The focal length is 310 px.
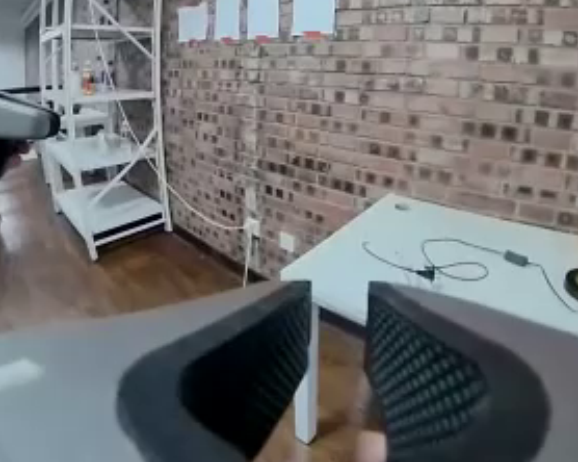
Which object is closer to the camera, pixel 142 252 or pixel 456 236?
pixel 456 236

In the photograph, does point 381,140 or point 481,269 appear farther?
point 381,140

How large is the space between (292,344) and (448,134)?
3.299 ft

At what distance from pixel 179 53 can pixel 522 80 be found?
1.83 metres

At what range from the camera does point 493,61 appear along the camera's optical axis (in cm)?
71.1

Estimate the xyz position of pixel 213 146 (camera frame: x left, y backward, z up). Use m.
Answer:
(0.439, -1.739, 0.457)

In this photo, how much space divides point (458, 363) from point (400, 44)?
108.3 cm

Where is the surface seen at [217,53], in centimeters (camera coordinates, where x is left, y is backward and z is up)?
(41.1, -147.0, 90.3)

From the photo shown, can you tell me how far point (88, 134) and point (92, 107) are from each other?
334 millimetres

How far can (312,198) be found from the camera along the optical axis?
54.76 inches

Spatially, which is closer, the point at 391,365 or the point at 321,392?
the point at 391,365

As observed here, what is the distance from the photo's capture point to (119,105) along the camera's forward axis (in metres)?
2.36

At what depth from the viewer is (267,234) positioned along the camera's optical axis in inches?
66.43

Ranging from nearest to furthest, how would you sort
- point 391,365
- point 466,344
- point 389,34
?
point 466,344 < point 391,365 < point 389,34

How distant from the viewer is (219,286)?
1882mm

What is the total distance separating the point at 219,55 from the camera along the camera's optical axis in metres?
1.46

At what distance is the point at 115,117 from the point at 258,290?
9.838 ft

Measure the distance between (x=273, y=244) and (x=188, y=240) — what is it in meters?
0.87

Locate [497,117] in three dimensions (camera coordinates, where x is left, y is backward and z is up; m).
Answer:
(-0.637, -0.779, 0.314)

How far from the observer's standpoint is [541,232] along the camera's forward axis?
0.81 meters

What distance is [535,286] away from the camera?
0.61 meters

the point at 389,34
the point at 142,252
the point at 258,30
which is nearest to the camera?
the point at 389,34

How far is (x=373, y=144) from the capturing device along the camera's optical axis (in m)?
1.10
